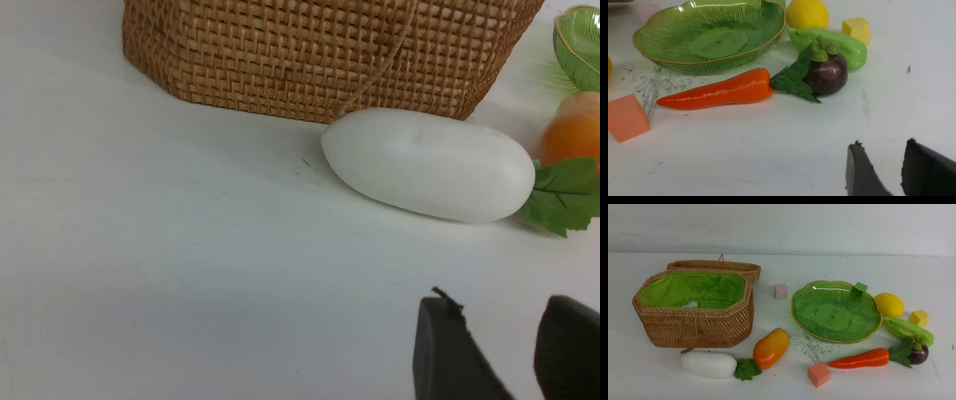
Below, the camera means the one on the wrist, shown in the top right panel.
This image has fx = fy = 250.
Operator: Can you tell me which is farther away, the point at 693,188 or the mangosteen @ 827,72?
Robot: mangosteen @ 827,72
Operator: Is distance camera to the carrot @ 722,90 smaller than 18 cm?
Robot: no
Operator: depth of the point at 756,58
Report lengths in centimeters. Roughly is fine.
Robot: 38
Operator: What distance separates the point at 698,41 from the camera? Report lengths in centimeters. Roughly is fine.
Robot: 45
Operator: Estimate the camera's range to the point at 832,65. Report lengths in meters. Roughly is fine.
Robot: 0.29
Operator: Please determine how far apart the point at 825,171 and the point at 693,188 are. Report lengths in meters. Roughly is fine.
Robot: 0.13
